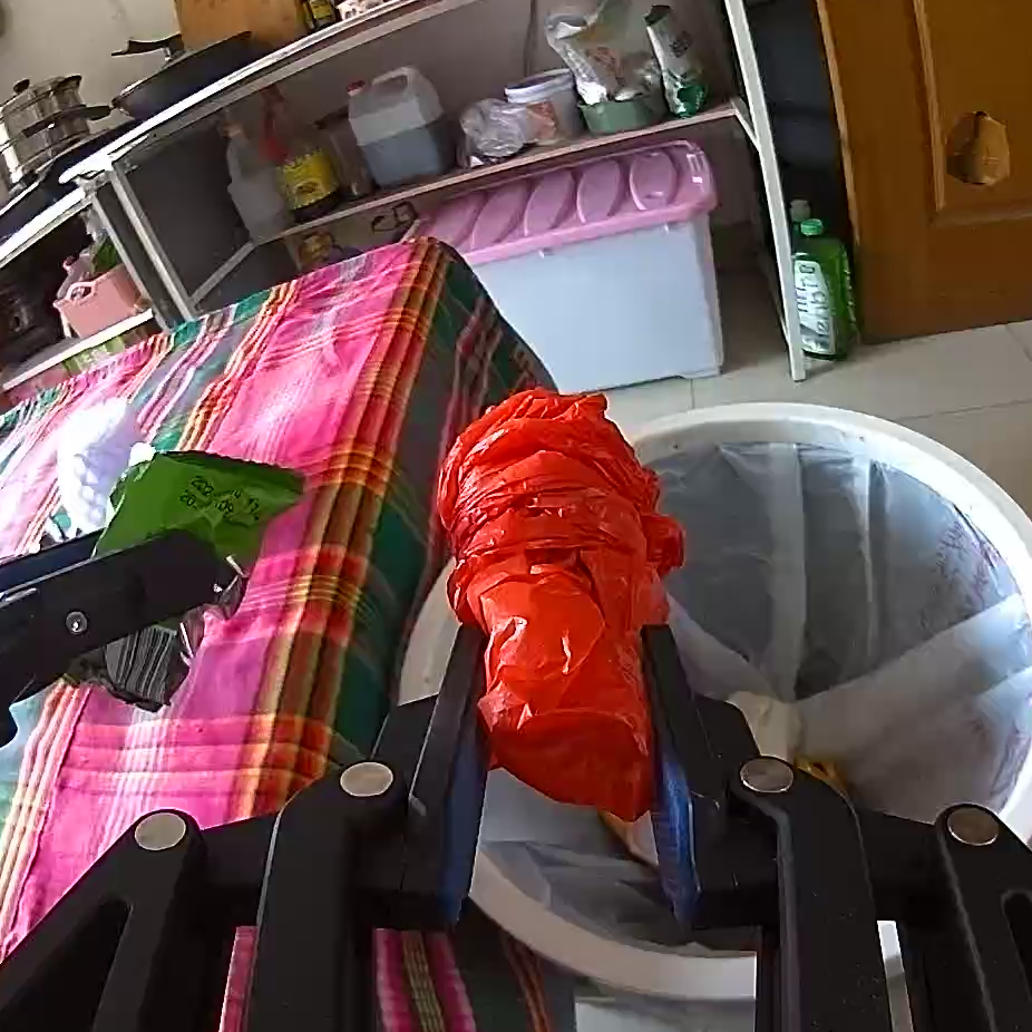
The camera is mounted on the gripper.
which way does the white bin at pixel [985, 519] need to move to get to the red bag at pixel [564, 551]? left or right?
=> left
Please state how far the green packet at pixel [224, 499] has to travel left/right, up/down and forward/back, in directions relative to the camera, to get to the red bag at pixel [564, 551].
=> 0.085 m to the right, 0.008 m down and 0.033 m back
Is the red bag at pixel [564, 551] too wide for fingers limited to a 0.02 m opening?
=> yep
When the white bin at pixel [985, 519] is moved over to the red bag at pixel [564, 551], does it end up farther from the camera or closer to it?
=> closer
